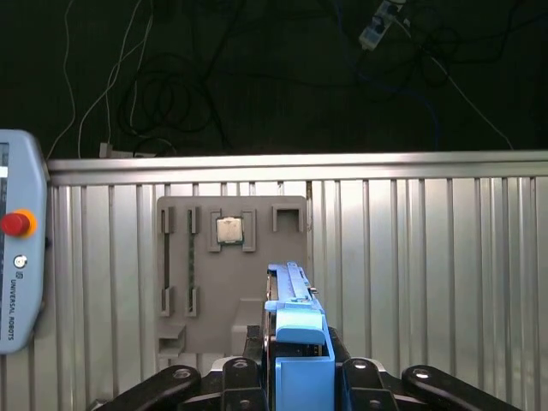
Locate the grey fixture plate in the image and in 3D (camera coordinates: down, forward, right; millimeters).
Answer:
(223, 291), at (113, 468, -69)

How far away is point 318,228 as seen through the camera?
47.8 centimetres

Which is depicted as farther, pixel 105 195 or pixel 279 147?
pixel 279 147

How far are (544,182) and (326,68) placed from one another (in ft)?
3.28

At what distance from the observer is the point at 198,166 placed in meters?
0.48

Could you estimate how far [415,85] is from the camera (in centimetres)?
131.8

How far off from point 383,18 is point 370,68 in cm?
20.1

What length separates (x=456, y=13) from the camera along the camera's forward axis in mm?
1317

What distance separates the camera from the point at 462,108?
132.0 cm

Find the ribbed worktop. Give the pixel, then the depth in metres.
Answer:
(428,257), 0.478 metres

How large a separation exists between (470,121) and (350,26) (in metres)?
0.60

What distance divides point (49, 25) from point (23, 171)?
4.148 ft

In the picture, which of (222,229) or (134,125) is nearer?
(222,229)

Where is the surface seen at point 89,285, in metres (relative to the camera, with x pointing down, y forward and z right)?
(0.108, 0.477, -0.262)

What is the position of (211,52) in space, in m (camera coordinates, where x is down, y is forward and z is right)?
(-0.617, 1.321, -0.247)

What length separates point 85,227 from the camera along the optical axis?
1.568 ft

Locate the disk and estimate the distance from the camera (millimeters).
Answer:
[291, 300], 155 millimeters

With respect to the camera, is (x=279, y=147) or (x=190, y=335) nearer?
(x=190, y=335)

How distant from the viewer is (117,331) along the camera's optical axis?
0.48 m

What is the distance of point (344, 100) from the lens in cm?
131.8
